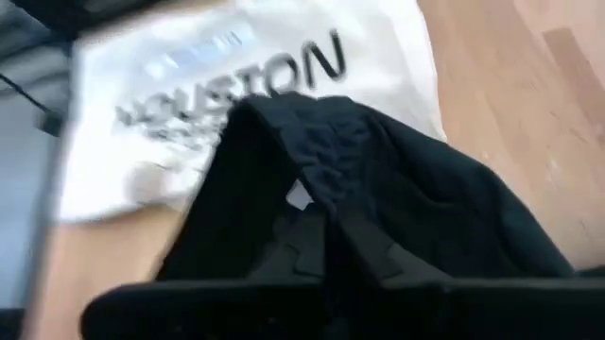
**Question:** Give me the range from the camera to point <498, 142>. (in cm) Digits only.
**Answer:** 18.4

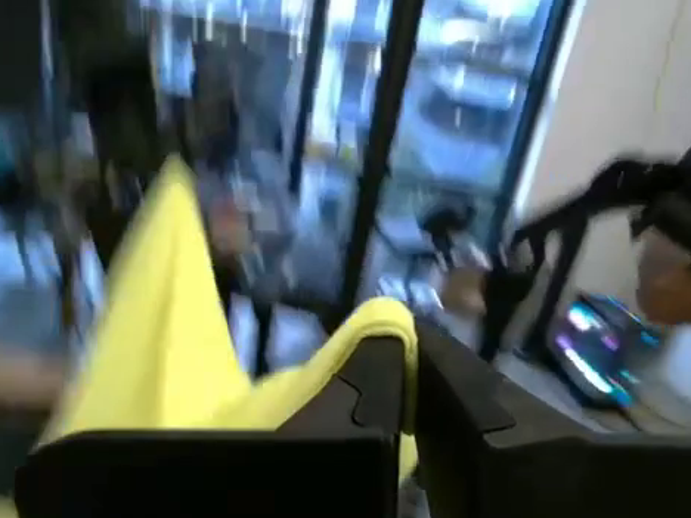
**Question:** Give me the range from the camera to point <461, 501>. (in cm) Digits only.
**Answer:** 6.0

